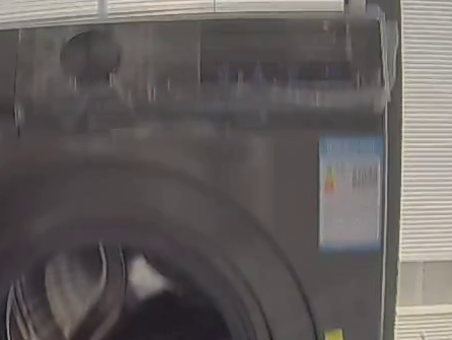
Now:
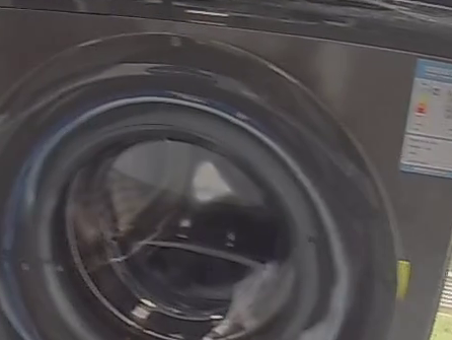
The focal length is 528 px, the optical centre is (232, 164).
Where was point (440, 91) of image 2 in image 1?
[345, 167]
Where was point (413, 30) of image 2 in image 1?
[311, 113]
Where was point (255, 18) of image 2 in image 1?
[158, 125]
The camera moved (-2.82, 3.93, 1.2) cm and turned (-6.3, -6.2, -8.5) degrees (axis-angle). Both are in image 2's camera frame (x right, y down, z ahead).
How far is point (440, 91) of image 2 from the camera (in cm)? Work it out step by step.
Same point in image 1: (345, 167)
Lens distortion: too large to triangulate
Estimated depth ≈ 48.9 cm
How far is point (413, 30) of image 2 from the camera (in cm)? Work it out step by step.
Same point in image 1: (311, 113)
Lens distortion: too large to triangulate
Estimated depth ≈ 47.5 cm
